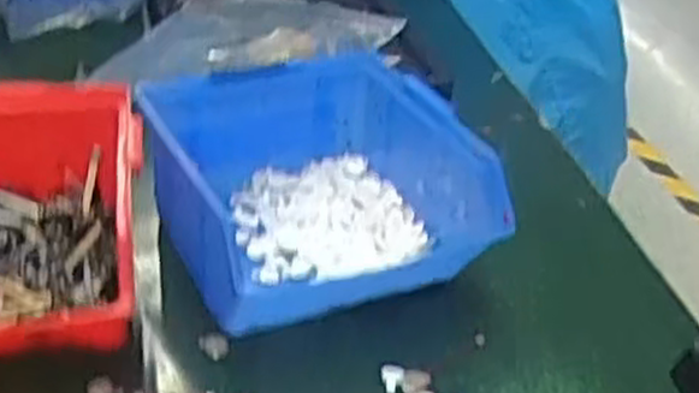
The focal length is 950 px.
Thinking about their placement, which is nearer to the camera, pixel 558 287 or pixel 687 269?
pixel 558 287

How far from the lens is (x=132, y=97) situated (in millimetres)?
414

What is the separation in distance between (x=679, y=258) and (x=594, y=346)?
1.268 m

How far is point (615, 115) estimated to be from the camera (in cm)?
91.0

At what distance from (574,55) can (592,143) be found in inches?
3.72

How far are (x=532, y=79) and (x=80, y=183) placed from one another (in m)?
0.533

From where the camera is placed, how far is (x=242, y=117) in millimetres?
448

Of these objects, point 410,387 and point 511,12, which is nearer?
point 410,387

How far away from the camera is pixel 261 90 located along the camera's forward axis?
445 mm

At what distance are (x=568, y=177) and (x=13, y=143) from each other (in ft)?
0.900

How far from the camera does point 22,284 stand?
37.9cm

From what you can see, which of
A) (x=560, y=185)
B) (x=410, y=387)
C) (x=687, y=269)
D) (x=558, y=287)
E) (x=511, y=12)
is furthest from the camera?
(x=687, y=269)

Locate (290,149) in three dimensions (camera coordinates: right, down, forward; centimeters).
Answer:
(-2.9, -2.3, 46.9)

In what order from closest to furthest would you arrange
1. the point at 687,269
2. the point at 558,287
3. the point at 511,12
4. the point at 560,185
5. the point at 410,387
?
the point at 410,387
the point at 558,287
the point at 560,185
the point at 511,12
the point at 687,269

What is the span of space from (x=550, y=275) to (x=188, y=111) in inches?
7.03

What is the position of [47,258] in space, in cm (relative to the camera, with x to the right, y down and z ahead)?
(-12.4, 2.6, 38.7)

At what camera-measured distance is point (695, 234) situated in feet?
5.212

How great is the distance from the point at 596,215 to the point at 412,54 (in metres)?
0.177

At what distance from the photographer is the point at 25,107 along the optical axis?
1.374 ft

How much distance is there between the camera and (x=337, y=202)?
1.505 feet

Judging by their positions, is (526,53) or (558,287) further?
(526,53)

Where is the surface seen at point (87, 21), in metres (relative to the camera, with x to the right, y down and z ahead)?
(-0.178, -0.119, 0.650)

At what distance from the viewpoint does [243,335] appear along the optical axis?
383 millimetres
